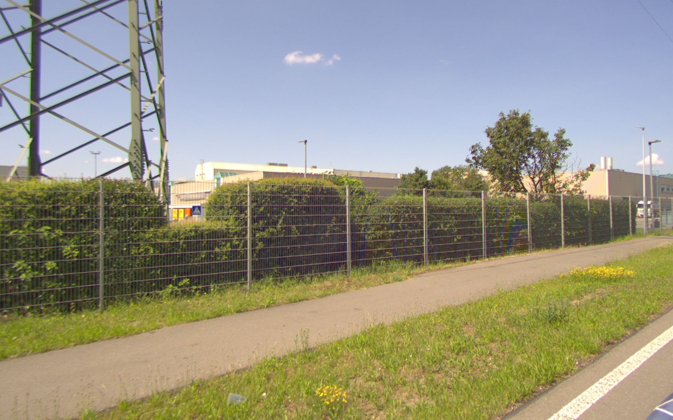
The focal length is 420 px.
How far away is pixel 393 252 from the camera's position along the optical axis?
1101 cm

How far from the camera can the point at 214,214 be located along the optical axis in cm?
891

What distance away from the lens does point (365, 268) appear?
962 cm

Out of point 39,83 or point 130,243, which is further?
point 39,83

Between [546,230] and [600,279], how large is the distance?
781 cm

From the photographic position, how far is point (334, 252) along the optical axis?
10.0m

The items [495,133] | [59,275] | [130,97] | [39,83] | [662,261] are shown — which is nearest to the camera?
[59,275]

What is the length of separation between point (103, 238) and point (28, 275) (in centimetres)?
106

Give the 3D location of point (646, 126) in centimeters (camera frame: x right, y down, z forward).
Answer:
(2250, -581, 3086)

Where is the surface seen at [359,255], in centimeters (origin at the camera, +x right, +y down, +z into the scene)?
(61, 115, 1115)

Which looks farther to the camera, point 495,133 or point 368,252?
point 495,133

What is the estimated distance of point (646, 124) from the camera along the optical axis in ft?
101

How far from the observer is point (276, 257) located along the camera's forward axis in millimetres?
8974

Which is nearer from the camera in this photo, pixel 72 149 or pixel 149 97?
pixel 149 97

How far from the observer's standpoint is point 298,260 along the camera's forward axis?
9472 millimetres

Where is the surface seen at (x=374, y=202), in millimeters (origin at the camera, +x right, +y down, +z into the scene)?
(1004, -200, 11306)

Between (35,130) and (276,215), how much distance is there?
335 inches

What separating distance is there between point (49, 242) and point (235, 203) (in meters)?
3.22

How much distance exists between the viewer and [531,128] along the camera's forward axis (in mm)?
17254

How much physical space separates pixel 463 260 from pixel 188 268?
782 cm

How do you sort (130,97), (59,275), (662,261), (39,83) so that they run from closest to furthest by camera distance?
(59,275) < (130,97) < (662,261) < (39,83)

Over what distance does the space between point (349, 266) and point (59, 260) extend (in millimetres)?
5500

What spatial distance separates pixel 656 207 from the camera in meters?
22.6
